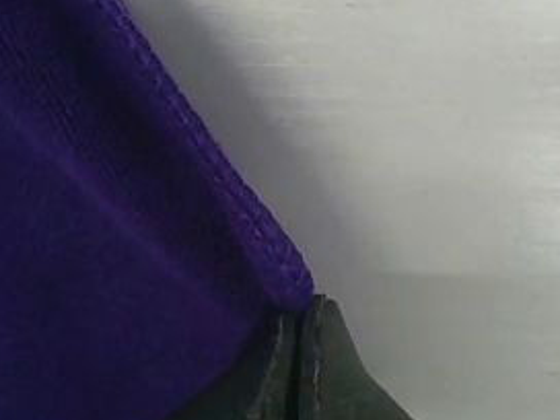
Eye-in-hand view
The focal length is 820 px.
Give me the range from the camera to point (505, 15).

146 mm.

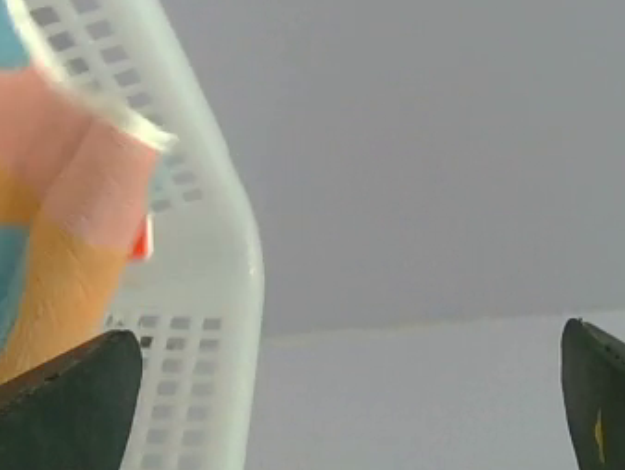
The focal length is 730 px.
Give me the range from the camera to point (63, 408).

115 mm.

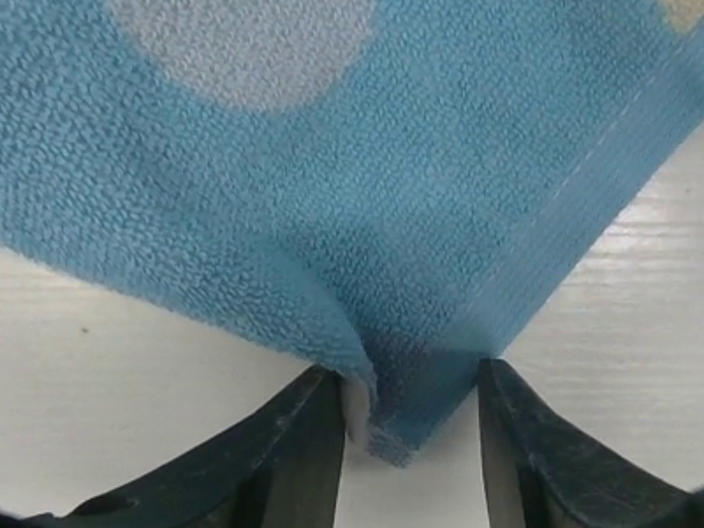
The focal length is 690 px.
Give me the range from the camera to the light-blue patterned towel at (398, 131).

127 mm.

